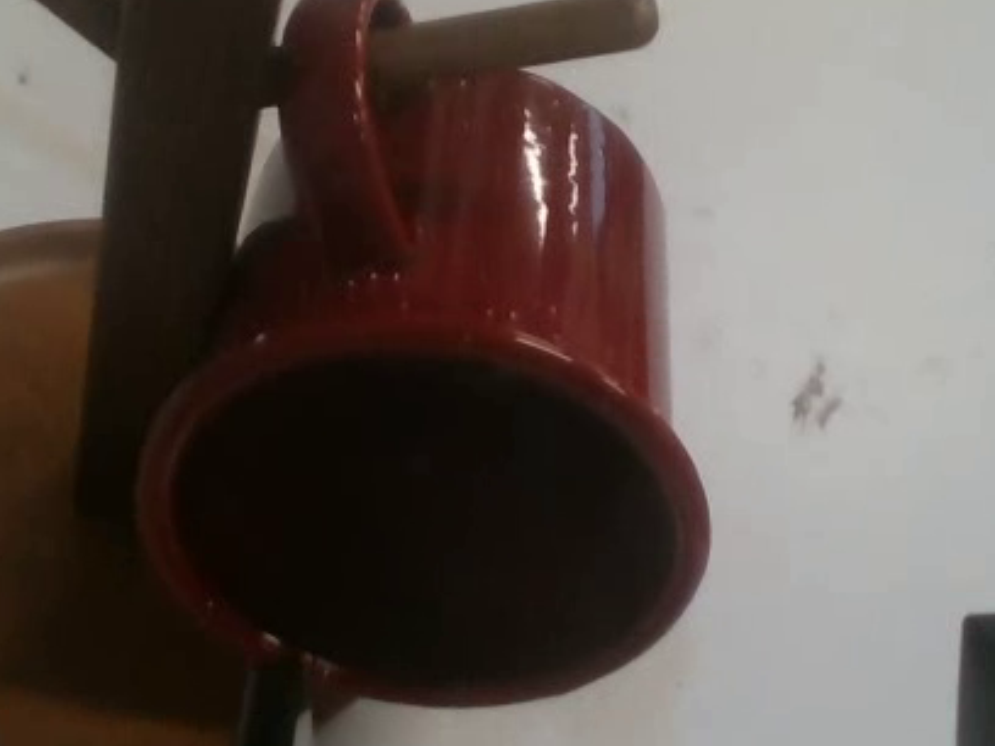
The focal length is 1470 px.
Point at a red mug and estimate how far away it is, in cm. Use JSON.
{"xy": [418, 479], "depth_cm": 31.6}
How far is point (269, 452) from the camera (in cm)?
30.5
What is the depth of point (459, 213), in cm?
24.7
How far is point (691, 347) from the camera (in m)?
0.422
